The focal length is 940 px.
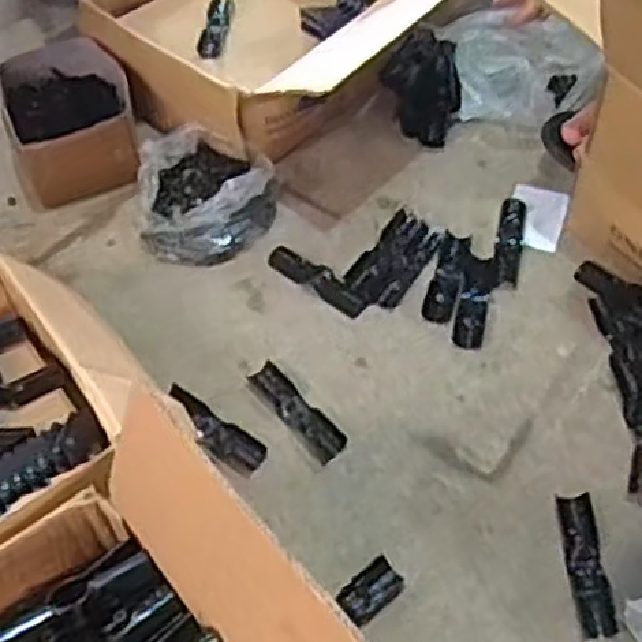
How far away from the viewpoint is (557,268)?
1054 millimetres

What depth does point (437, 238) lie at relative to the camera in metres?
1.08

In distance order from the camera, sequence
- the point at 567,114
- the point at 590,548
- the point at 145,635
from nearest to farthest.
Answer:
the point at 145,635 < the point at 590,548 < the point at 567,114

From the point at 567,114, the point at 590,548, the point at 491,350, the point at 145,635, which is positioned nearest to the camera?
the point at 145,635

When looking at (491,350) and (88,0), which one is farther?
(88,0)

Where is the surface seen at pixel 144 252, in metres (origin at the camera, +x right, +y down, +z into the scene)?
(-0.206, -0.081, 1.100)

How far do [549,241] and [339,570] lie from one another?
456 millimetres

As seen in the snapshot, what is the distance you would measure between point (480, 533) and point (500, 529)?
0.063ft

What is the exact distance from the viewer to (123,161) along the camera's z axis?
1.15 m

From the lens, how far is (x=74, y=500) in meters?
0.77

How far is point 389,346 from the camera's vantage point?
3.316 ft

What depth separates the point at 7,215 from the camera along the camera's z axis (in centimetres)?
116.2

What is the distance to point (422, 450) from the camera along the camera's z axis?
0.93 m

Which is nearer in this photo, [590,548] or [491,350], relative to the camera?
[590,548]

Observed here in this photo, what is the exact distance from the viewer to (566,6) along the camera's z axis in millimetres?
905

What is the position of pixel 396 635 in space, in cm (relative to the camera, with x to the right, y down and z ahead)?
(6.6, 27.2, 83.1)

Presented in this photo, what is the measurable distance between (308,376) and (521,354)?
22.6cm

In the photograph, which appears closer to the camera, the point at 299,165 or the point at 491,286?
the point at 491,286

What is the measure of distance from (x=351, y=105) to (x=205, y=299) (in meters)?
0.35

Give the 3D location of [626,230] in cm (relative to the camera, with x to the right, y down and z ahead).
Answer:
(31.6, -9.4, 96.7)

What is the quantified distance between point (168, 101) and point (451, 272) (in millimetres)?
418

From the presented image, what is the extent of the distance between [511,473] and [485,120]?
486 millimetres

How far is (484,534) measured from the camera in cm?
87.6
